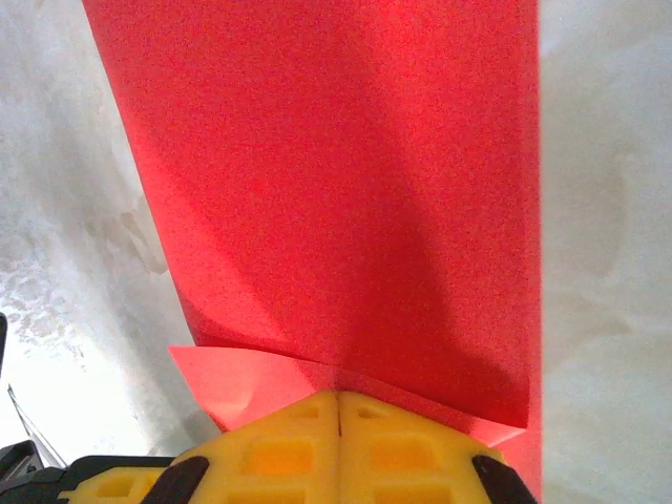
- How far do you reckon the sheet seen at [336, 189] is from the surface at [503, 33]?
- around 3.5 centimetres
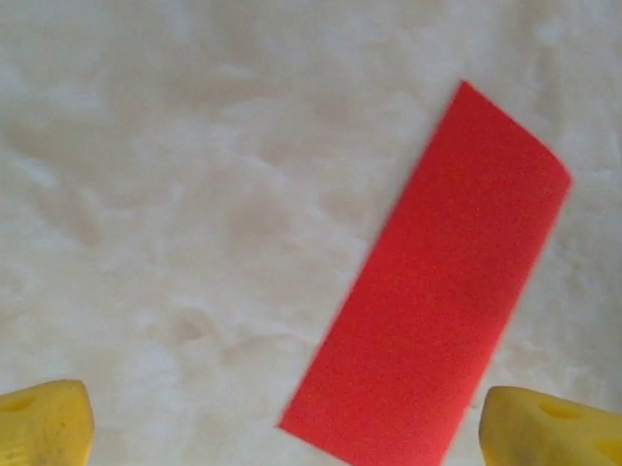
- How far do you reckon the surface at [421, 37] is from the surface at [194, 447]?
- around 21.7 centimetres
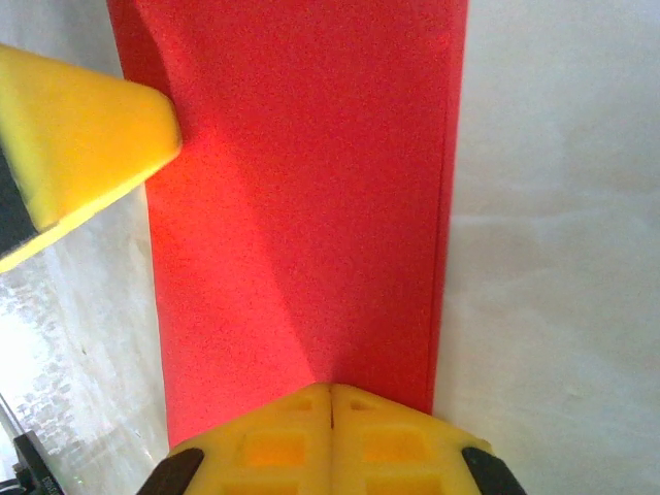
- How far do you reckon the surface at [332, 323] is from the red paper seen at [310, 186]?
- around 2.9 centimetres
